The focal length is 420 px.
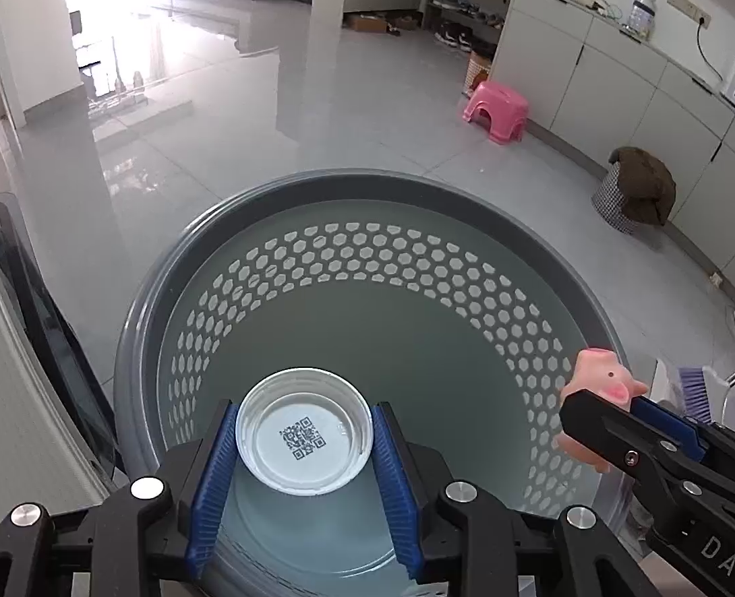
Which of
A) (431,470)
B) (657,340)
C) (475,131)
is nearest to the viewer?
(431,470)

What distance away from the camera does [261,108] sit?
1730 mm

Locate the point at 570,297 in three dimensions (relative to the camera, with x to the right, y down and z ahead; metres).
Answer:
(0.128, -0.001, 0.238)

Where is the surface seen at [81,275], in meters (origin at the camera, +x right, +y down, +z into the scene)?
(-0.812, -0.073, 0.981)

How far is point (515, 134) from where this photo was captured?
6.428ft

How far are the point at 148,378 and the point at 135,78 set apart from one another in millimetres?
2436

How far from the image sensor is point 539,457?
241 millimetres

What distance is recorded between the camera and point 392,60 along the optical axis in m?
2.435

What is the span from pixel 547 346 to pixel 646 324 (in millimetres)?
1446

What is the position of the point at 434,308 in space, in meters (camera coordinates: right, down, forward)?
(0.052, 0.007, 0.317)

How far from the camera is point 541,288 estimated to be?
255mm

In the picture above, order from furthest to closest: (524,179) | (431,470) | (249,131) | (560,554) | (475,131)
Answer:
(475,131), (524,179), (249,131), (431,470), (560,554)

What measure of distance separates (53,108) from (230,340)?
226.5 centimetres

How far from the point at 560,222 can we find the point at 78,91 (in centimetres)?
249.4

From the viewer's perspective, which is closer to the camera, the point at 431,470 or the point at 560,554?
the point at 560,554

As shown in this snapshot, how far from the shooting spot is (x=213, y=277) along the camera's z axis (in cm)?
21.4

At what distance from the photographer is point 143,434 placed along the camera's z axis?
125 mm

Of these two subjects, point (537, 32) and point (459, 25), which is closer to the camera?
point (537, 32)

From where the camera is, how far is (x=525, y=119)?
1899 millimetres

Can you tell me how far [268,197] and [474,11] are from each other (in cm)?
380.2

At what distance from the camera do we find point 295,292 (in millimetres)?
291

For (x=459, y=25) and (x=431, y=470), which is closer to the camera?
(x=431, y=470)

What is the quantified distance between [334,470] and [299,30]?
10.822 feet
